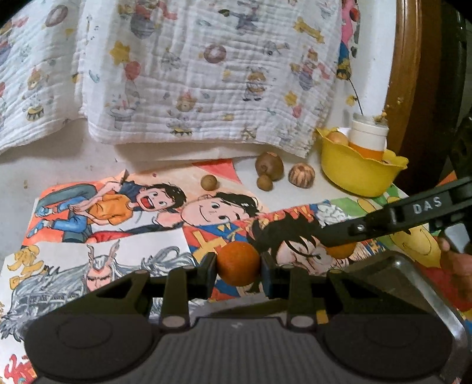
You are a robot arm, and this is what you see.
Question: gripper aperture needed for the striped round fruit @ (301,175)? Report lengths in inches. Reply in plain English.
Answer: Measured across, the striped round fruit @ (301,175) comes to 2.0 in.

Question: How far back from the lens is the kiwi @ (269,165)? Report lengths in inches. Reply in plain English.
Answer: The camera sees the kiwi @ (269,165) at a depth of 15.8 in.

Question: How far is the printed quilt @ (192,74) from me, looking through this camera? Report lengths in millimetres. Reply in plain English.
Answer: From the viewpoint of this photo, the printed quilt @ (192,74) is 283 mm away.

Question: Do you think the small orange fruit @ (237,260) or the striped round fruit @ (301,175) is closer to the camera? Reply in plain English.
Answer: Of the small orange fruit @ (237,260) and the striped round fruit @ (301,175), the shallower in depth is the small orange fruit.

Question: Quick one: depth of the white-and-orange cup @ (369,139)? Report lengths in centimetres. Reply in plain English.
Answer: Relative to the camera, the white-and-orange cup @ (369,139) sits at a depth of 35.9 cm.

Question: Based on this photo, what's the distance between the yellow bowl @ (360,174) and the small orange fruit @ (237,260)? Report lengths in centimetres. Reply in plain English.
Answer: Taking depth into account, the yellow bowl @ (360,174) and the small orange fruit @ (237,260) are 34.0 cm apart.

